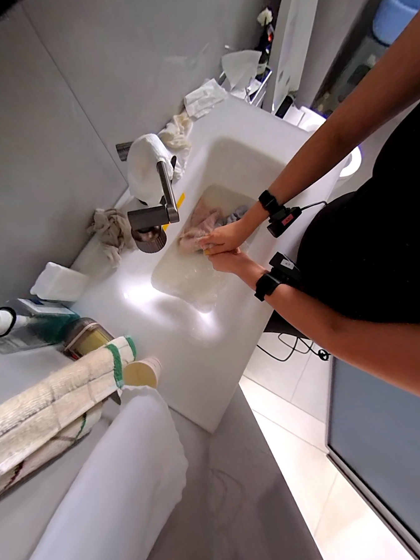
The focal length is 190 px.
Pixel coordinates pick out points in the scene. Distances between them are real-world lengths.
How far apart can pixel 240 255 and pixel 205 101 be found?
1.544 ft

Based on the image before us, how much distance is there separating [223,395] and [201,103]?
76.5 centimetres

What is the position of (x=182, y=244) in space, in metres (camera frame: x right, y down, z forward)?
(-0.084, -0.109, 0.575)

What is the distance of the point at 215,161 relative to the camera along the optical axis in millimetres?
558

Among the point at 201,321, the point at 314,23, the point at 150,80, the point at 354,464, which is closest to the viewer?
the point at 201,321

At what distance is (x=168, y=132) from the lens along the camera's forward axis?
467 mm

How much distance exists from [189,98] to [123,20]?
224 mm

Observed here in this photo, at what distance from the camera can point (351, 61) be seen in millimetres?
1178

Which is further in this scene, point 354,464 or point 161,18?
point 354,464

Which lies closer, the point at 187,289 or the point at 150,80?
the point at 187,289

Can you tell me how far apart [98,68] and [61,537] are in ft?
2.913

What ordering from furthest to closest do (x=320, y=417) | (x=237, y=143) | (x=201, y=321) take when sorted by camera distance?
(x=320, y=417)
(x=237, y=143)
(x=201, y=321)

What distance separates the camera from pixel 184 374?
42.4cm

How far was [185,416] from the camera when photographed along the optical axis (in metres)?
0.387

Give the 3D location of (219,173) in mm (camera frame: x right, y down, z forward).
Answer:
(30, -330, 582)

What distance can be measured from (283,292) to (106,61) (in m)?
0.766

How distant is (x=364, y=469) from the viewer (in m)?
0.875

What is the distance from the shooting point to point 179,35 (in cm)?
58.2

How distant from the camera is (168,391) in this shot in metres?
0.405

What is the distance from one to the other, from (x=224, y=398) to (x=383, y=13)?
2069 millimetres

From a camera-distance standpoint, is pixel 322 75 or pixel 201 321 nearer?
pixel 201 321

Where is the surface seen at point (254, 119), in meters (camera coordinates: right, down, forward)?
(0.129, -0.466, 0.546)

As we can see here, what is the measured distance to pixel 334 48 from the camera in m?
0.930
